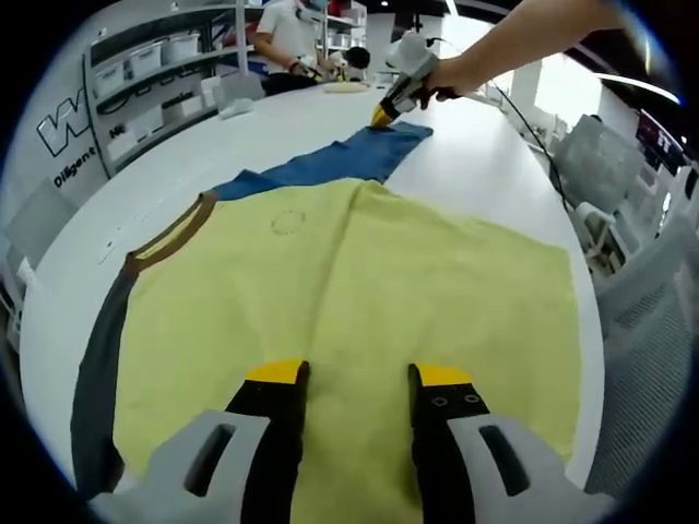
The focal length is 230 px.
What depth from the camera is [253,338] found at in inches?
5.01

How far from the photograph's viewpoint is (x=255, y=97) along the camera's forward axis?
1.541 meters

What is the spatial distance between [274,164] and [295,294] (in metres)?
0.224

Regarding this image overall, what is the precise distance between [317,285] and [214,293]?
7.8 centimetres

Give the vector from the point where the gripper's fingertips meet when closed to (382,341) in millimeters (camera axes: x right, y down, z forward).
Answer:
(19, -4, 6)

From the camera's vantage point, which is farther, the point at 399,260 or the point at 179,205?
the point at 179,205

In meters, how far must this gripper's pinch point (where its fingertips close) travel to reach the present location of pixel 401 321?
0.037

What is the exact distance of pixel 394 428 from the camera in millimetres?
95

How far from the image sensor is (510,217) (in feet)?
0.716

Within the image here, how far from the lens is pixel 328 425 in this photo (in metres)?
0.096

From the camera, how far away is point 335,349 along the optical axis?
0.126 meters

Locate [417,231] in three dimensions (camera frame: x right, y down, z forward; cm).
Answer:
(5.5, -2.6, 19.4)

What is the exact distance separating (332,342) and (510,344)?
11.8cm

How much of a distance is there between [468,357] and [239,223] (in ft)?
0.710

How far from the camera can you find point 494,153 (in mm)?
364

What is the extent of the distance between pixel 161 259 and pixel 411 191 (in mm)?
269

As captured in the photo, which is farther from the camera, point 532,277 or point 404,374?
point 532,277

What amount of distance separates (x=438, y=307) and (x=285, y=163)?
265mm

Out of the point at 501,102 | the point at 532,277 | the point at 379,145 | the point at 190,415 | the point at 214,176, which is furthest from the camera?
the point at 501,102

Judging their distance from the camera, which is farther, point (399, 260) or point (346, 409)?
point (399, 260)

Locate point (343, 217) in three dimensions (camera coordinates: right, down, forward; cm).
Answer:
(-0.9, -3.9, 20.4)

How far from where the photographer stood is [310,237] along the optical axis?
187mm

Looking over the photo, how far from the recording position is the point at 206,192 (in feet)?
0.769

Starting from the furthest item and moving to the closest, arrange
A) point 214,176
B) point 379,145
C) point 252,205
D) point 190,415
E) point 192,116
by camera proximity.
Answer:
point 192,116 > point 379,145 > point 214,176 > point 252,205 > point 190,415

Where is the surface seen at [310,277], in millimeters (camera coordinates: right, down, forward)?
(-30, 11, 160)

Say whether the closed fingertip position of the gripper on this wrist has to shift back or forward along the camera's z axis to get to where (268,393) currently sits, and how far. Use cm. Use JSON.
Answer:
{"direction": "back", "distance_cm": 4.7}

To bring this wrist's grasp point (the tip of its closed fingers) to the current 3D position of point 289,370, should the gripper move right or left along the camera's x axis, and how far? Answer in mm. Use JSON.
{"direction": "left", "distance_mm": 28}
